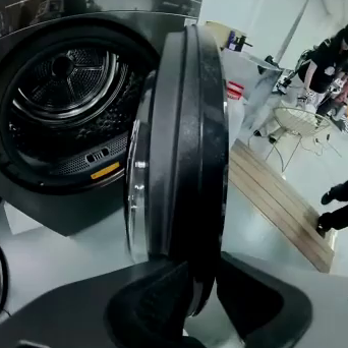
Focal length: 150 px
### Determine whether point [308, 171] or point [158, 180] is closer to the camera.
point [158, 180]

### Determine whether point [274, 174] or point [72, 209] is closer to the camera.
point [72, 209]

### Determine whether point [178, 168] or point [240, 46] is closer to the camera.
point [178, 168]

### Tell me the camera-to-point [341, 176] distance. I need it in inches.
approx. 59.9in

